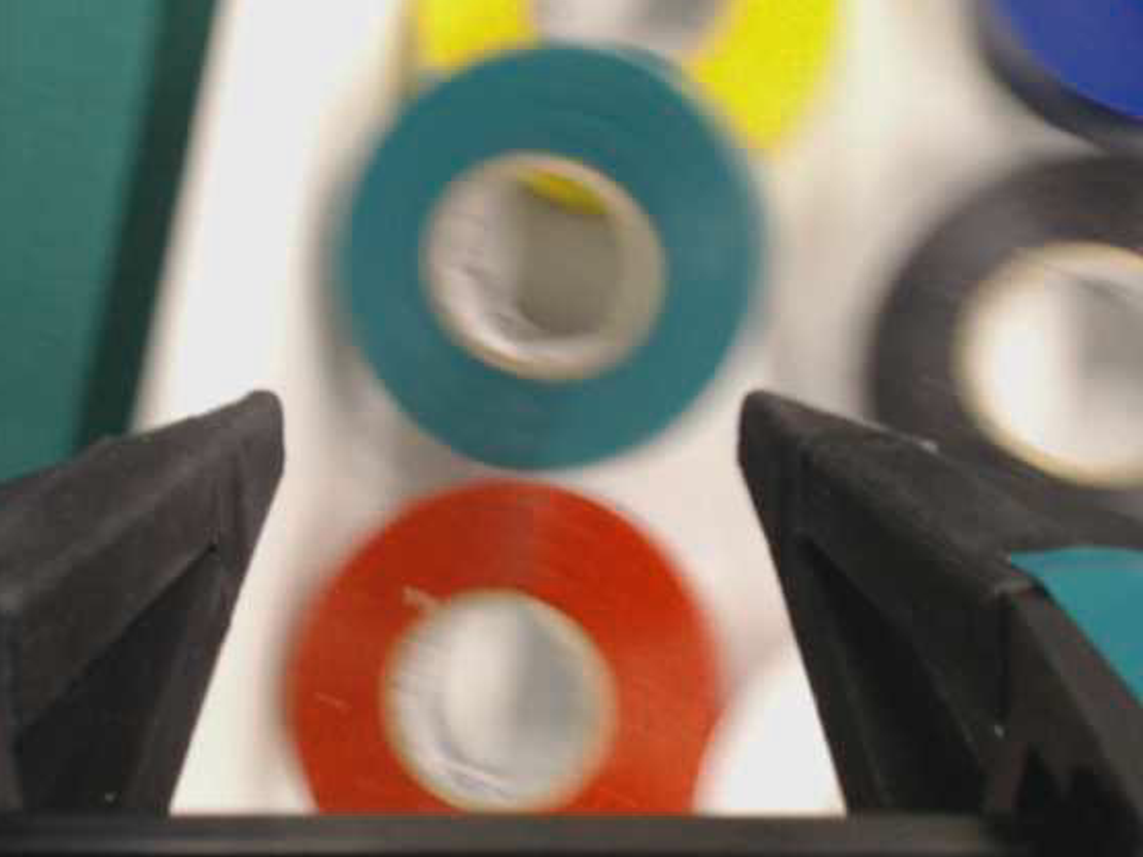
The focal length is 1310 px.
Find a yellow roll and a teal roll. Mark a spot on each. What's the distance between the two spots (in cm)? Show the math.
Yellow roll: pixel (756, 60), depth: about 22.3 cm
Teal roll: pixel (614, 116), depth: about 20.6 cm
Offset in the image plane: about 2.9 cm
Depth offset = 22.3 - 20.6 = 1.7 cm
Straight-line distance = sqrt(offset in the image plane^2 + depth offset^2) = sqrt(2.9^2 + 1.7^2) = 3.4 cm
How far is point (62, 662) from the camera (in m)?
0.10
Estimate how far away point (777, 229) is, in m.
0.23
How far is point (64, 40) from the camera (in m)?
0.27
